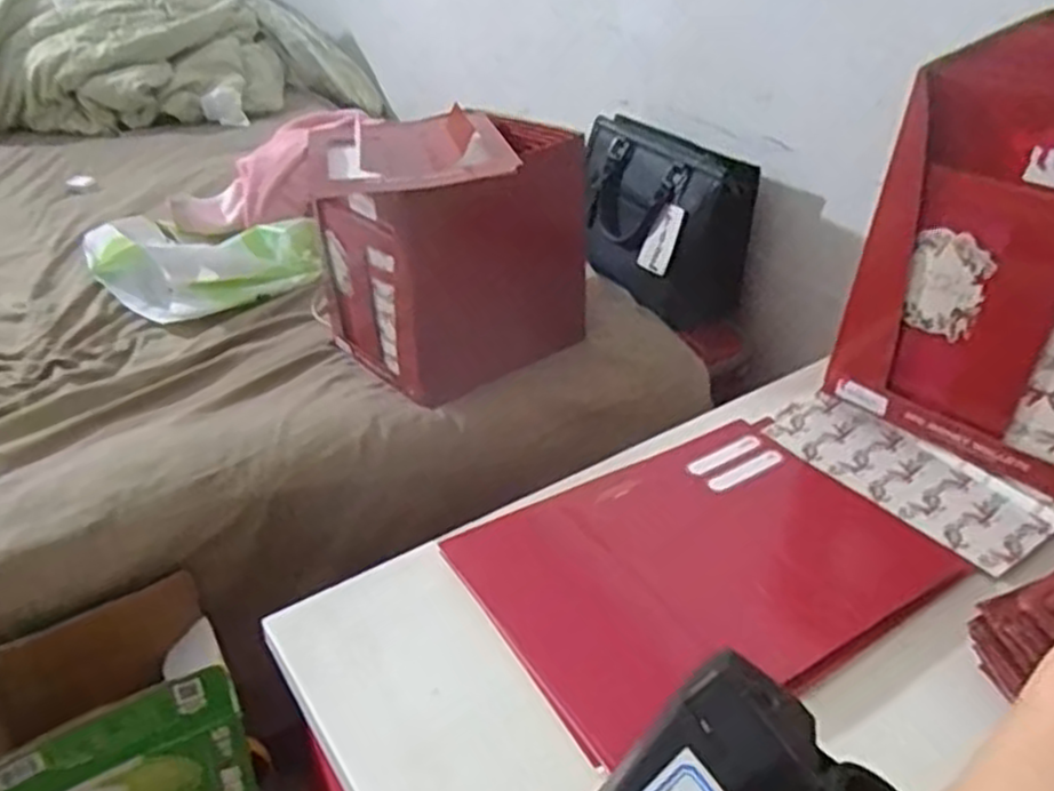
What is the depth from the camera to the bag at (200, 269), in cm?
110.7
